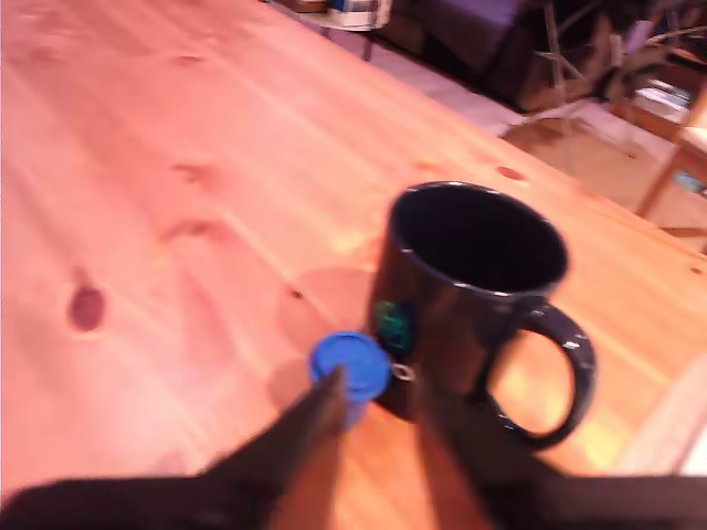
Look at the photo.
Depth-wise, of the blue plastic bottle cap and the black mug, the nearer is the blue plastic bottle cap.
